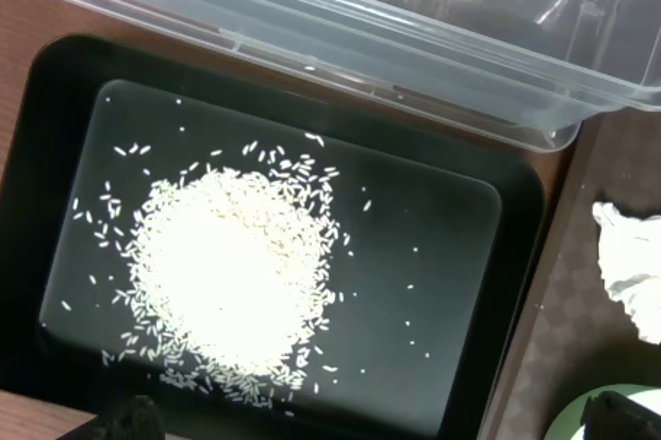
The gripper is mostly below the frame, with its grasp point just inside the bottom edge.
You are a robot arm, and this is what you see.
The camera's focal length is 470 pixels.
* **the black tray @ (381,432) left/right from fingers:** Right: 7 mm.
* **the black tray depth along approach from fingertips:** 135 mm.
* **Up/down (gripper camera) from the gripper axis to the black tray:** Down.
